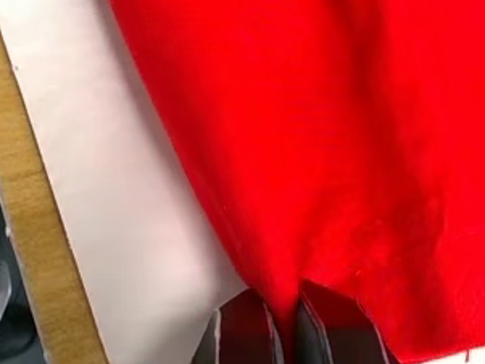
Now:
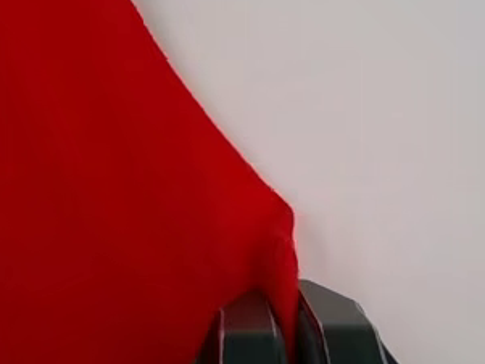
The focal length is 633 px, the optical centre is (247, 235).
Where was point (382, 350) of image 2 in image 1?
on the gripper
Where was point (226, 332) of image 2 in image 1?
on the gripper
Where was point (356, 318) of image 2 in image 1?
on the gripper
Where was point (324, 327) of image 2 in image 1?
on the gripper
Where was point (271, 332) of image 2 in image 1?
on the gripper
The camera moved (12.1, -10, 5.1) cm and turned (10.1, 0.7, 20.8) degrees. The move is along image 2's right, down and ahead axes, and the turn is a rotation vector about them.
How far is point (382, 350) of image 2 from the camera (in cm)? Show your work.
Same point in image 1: it moves with the camera, so can't triangulate
Depth by eye: about 7.0 cm
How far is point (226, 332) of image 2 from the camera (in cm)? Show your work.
Same point in image 1: it moves with the camera, so can't triangulate
Depth by eye: about 7.4 cm
